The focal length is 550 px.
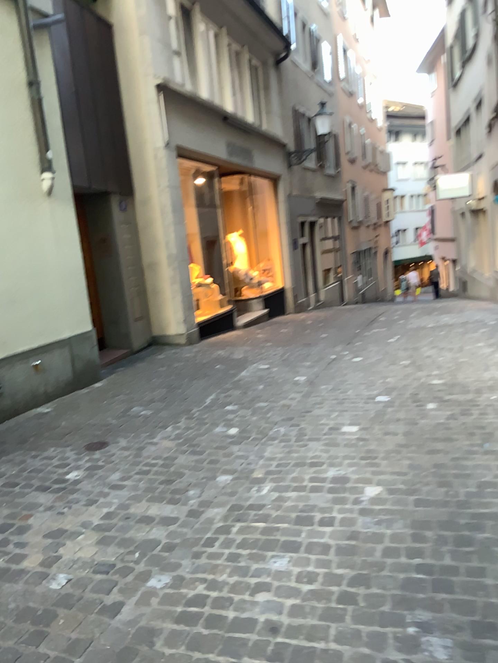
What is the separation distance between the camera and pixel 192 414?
4.40 m

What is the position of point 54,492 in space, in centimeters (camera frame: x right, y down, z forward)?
(-110, 95, 314)

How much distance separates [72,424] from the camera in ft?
14.1

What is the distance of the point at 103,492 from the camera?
122 inches

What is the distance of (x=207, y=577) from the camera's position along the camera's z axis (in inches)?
87.7

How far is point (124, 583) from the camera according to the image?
2.25 meters

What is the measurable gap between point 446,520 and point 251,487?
40.9 inches

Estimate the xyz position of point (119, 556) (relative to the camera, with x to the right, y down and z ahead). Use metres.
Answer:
(-0.57, 1.03, 2.44)

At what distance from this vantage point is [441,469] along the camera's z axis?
2951 millimetres

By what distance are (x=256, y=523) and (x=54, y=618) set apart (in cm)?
96

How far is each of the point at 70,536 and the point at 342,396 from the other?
254cm

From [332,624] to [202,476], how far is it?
1468mm

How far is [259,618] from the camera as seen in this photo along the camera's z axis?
1947 mm

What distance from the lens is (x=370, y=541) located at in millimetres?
2340

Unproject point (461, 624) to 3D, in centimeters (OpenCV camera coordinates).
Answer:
(70, 98, 181)

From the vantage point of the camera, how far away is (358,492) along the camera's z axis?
280 centimetres

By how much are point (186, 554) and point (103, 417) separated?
2226 millimetres
